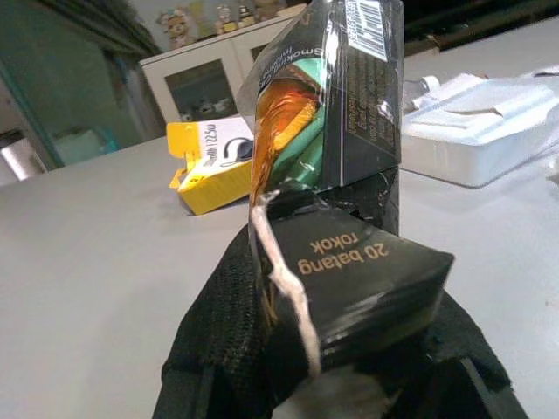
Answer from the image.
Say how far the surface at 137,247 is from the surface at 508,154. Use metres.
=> 0.282 metres.
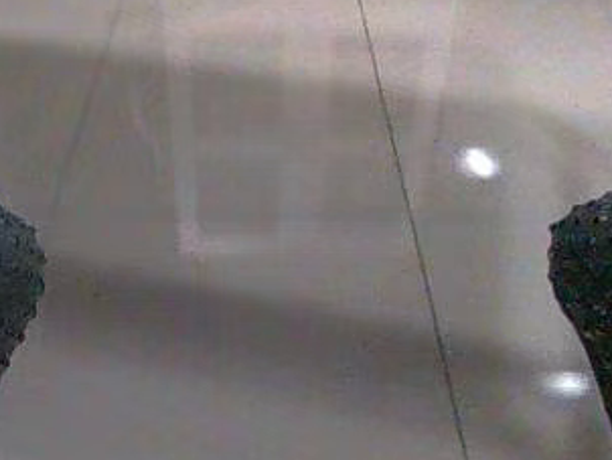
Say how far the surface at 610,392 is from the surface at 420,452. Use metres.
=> 0.886 metres.
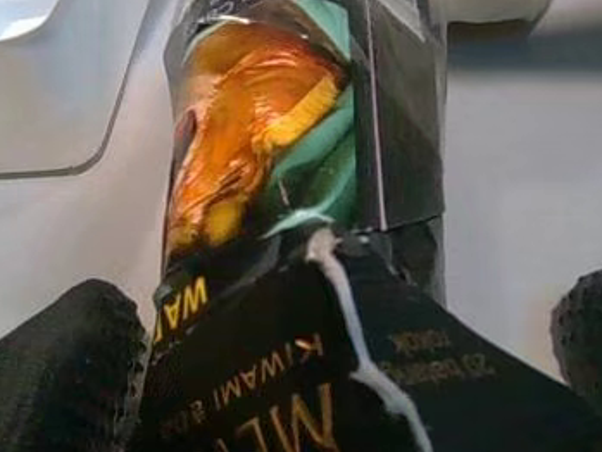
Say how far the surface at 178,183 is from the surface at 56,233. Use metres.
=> 0.045 metres.
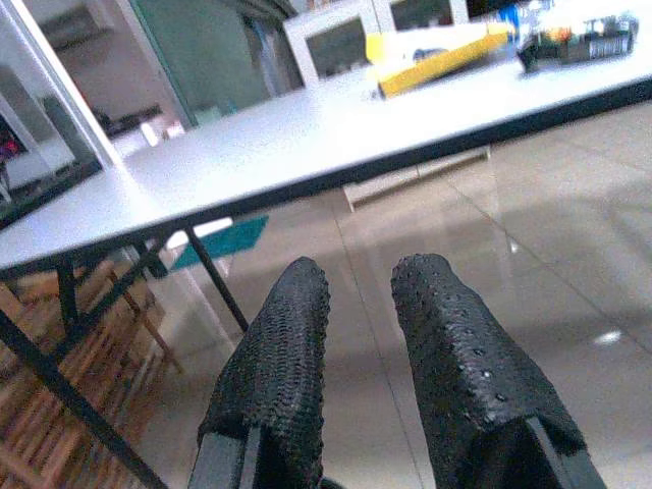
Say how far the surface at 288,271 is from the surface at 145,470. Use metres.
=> 0.992 metres.
